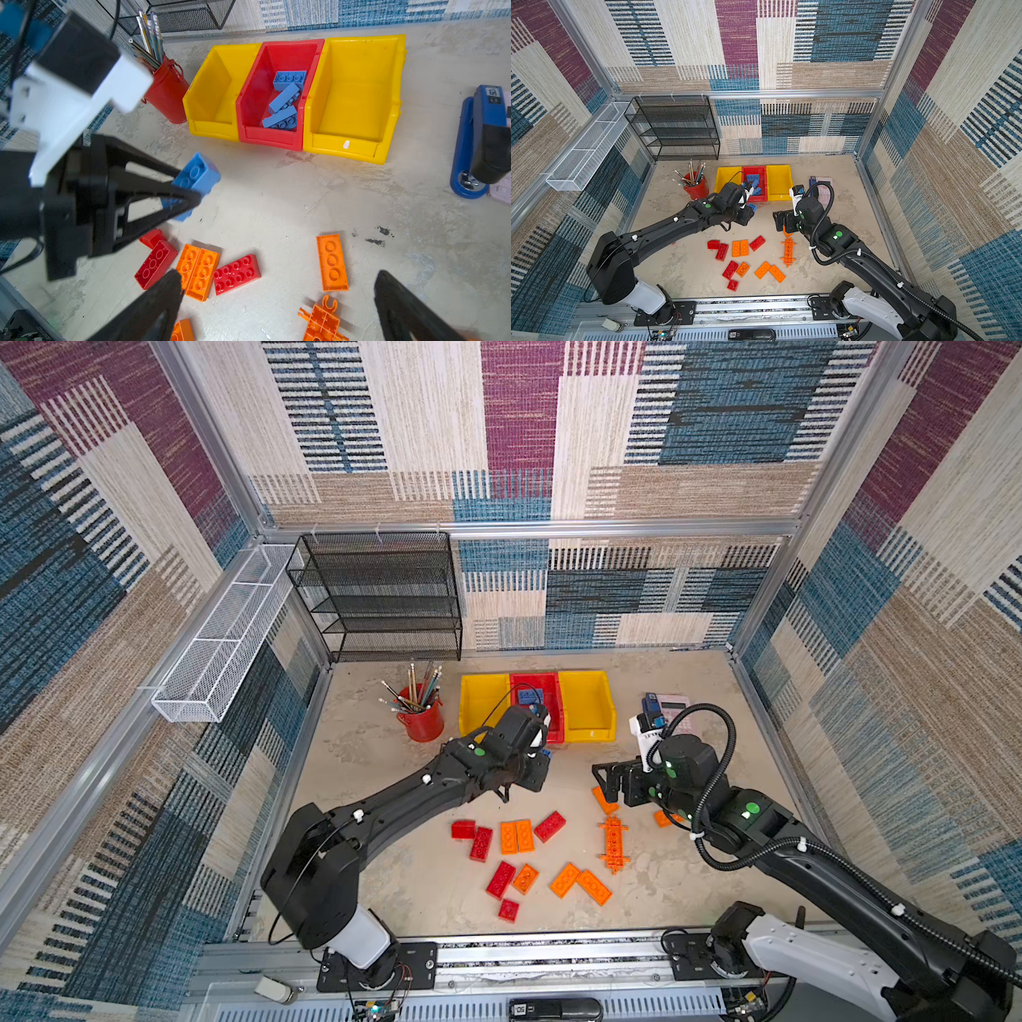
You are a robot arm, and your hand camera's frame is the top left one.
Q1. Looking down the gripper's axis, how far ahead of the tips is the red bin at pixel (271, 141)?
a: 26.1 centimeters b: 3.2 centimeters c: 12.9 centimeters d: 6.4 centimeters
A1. a: 26.1 centimeters

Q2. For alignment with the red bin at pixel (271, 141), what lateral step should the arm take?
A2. left: 0.7 centimeters

